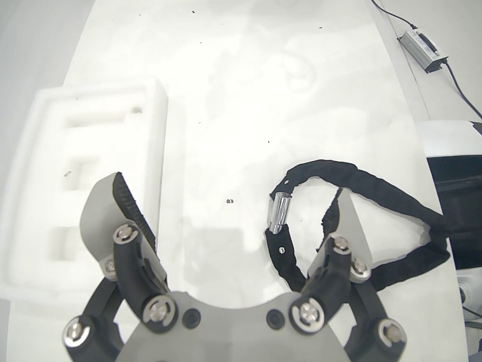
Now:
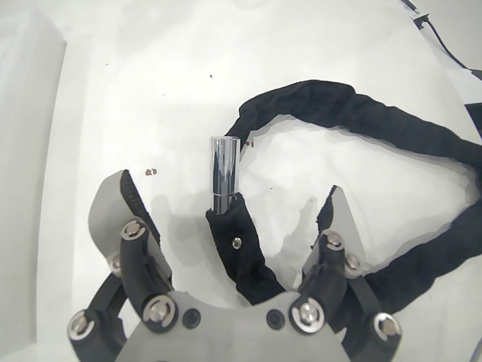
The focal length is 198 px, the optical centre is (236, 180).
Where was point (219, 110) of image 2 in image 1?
[273, 166]
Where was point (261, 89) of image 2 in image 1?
[301, 155]
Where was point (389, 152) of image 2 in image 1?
[375, 207]
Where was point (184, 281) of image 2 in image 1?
[248, 268]
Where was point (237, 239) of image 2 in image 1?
[282, 248]
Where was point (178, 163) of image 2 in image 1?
[247, 198]
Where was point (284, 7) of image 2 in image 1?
[321, 94]
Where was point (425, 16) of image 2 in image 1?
[444, 59]
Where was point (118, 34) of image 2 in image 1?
[206, 99]
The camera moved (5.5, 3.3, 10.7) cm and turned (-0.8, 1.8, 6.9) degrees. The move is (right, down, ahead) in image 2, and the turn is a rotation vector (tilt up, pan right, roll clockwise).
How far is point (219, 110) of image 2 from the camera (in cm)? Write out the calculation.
Match in image 1: (273, 166)
Lens distortion: small
Corrected for the turn = (273, 166) rotated by (0.8, -1.8, -6.9) degrees = (265, 159)
Shift in y = 159 - 110 = 49 px
Pixels from centre = 159 - 180 = -21 px
Depth = (focal length * move down - pixels from centre * move ahead) / shift = (198 * 3.3 - (-21) * 10.7) / 49 = (653.4 - (-224.7)) / 49 = 878.1 / 49 = 17.9 cm
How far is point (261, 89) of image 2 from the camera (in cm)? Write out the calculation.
Match in image 1: (301, 155)
Lens distortion: small
Corrected for the turn = (301, 155) rotated by (0.8, -1.8, -6.9) degrees = (291, 145)
Shift in y = 145 - 89 = 56 px
Pixels from centre = 145 - 180 = -35 px
Depth = (focal length * move down - pixels from centre * move ahead) / shift = (198 * 3.3 - (-35) * 10.7) / 56 = (653.4 - (-374.5)) / 56 = 1027.9 / 56 = 18.4 cm
